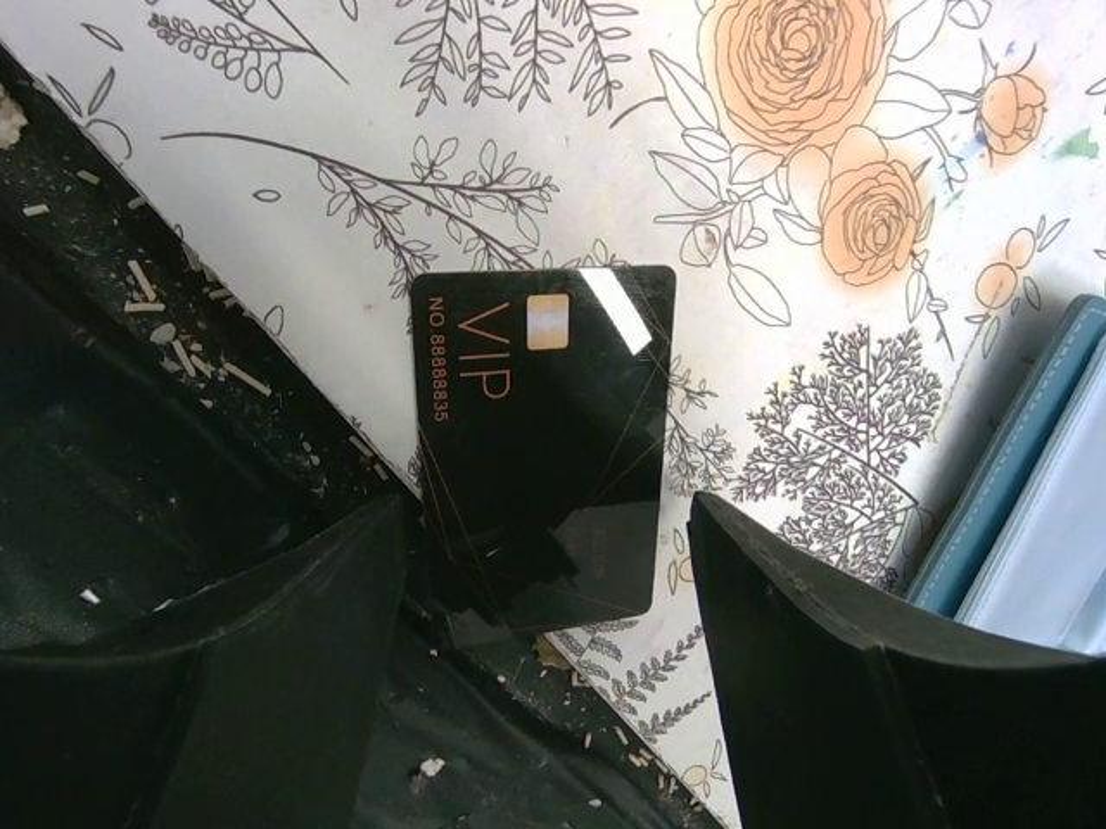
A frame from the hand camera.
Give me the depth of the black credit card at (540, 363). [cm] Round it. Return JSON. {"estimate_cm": 14}
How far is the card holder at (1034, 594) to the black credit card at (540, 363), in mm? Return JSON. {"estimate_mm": 160}
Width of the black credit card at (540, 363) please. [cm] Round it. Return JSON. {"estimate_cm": 5}
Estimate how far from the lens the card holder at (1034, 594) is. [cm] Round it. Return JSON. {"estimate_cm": 19}
